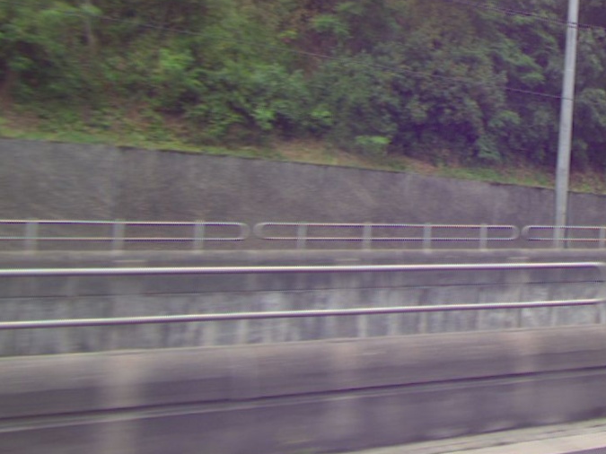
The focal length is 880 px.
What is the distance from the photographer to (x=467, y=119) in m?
26.2

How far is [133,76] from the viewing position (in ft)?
80.0

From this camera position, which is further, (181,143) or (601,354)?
(181,143)

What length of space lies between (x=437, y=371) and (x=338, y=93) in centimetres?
2066

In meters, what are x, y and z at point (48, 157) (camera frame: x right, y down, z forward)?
(-5.53, -1.51, 21.39)

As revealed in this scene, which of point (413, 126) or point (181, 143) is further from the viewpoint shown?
point (413, 126)

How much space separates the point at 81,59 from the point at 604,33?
16071mm

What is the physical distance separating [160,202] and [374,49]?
316 inches

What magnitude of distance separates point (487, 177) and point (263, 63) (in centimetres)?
701

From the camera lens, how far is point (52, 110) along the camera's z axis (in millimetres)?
23287

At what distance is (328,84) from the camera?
25.6m

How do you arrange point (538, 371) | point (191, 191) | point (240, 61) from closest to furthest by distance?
point (538, 371) < point (191, 191) < point (240, 61)

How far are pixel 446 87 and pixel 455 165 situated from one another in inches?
89.7

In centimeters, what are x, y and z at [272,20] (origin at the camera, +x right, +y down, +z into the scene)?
(-81, -586, 2676)

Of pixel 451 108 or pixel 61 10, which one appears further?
pixel 451 108

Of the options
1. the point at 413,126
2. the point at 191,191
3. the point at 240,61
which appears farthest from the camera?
the point at 413,126

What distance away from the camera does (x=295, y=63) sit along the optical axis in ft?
88.3

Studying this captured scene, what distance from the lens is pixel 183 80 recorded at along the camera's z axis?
955 inches

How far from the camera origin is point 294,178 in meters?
23.2

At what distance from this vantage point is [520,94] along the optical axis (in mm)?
29647

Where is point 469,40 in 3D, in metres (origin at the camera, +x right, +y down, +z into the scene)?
(5.24, -5.64, 27.31)

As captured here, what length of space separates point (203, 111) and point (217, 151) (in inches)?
111

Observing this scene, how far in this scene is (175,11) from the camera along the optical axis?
2567 centimetres
